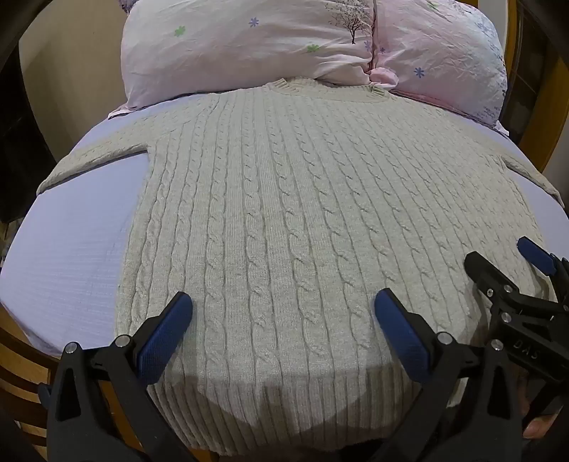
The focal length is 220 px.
Find the sweater. Give the pixel, then the depth in millimetres.
(x=284, y=213), 139 mm
closer to camera: point (x=274, y=276) or point (x=408, y=139)? Use a full sentence.
When point (x=274, y=276) and point (x=408, y=139) are compared by distance to the camera, the closer is point (x=274, y=276).
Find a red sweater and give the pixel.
No red sweater in view, so I can't say.
